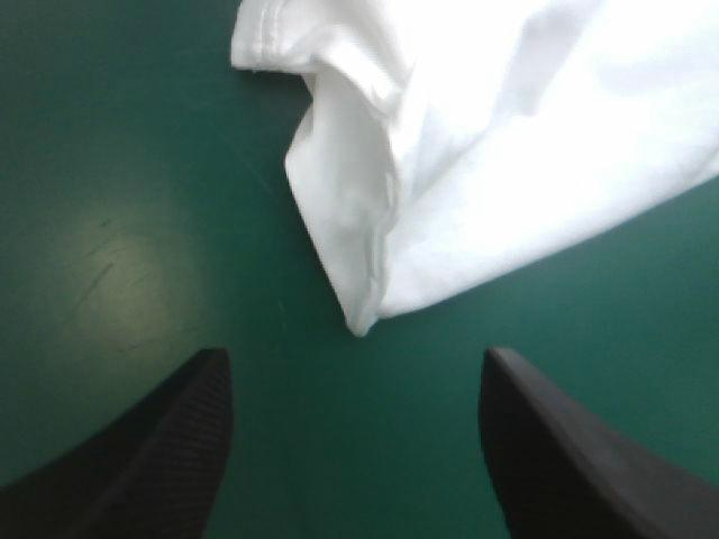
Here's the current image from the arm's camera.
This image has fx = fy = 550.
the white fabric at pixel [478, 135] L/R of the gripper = right
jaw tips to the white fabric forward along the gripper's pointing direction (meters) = 0.042
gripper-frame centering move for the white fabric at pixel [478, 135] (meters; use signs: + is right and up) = [0.030, 0.047]
